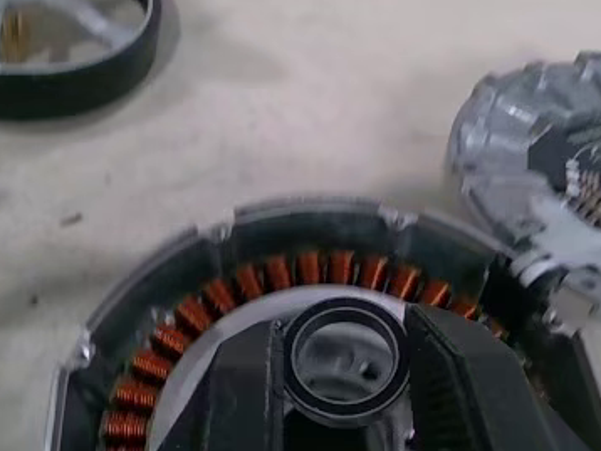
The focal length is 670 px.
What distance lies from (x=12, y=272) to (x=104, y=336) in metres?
0.04

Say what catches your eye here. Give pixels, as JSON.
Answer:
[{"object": "small dark ring", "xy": [344, 357]}]

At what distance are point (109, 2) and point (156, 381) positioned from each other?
0.392ft

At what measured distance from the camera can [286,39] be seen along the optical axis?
0.18 metres

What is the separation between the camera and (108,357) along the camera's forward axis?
0.332ft

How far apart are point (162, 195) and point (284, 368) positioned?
6.5 centimetres

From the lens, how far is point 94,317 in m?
0.10

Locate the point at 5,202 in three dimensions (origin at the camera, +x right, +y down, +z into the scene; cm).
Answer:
(-6.4, -0.5, 14.2)

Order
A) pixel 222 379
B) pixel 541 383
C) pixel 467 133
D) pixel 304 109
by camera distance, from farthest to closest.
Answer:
1. pixel 304 109
2. pixel 467 133
3. pixel 541 383
4. pixel 222 379

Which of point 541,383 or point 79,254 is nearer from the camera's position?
point 541,383

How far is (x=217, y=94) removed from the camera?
6.58 inches

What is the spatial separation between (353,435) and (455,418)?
0.03 meters

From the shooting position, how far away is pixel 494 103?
135 mm

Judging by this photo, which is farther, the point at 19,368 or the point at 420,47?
the point at 420,47

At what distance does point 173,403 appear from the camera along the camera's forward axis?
0.319 feet

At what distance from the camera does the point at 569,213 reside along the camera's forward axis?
11.3cm

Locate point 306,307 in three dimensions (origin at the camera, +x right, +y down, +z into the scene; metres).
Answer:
(0.001, 0.013, 0.106)

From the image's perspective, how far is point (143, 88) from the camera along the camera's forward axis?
0.17 metres
